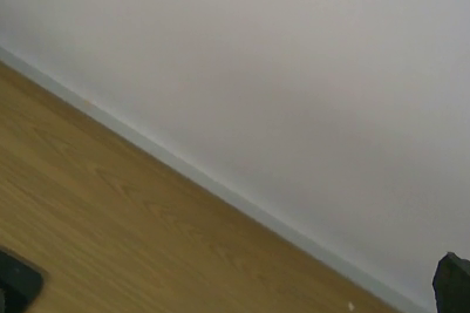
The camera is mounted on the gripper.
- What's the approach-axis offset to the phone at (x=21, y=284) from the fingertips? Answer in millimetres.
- 235 millimetres
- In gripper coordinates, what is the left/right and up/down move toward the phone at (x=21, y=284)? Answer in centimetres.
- 17.6 centimetres left, then 23.3 centimetres down
